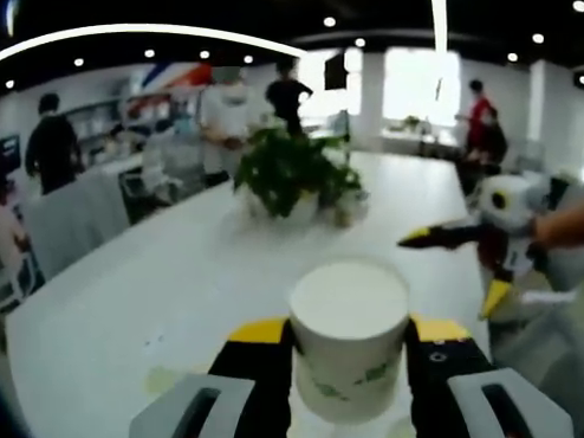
Input: Can you tell if the white table at (175,288) is more than 0.4 m away from the camera?
Output: Yes.
Input: Report the depth value at the spot at pixel (198,29).
Output: 2.81 m.
Input: Tell me whether the white paper cup at (348,377) is closer to the camera than the spot at pixel (547,169).
Output: Yes.
Input: Judging from the image, how far is the white table at (175,288) from the potted plant at (293,172)?
Output: 0.43 m.
